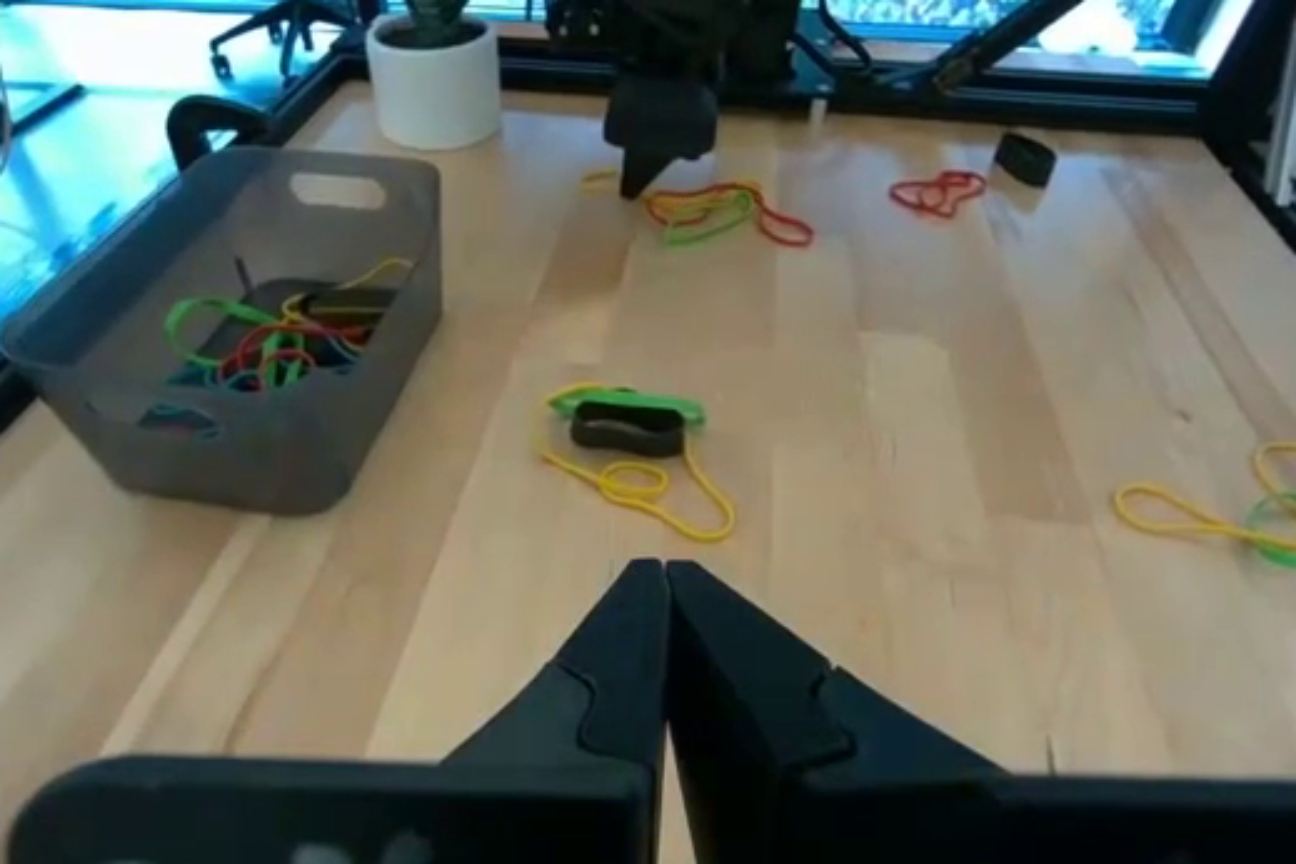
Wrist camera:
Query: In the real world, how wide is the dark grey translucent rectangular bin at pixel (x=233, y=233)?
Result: Maybe 21.8 centimeters.
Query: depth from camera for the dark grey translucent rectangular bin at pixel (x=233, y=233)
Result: About 46.7 centimeters.
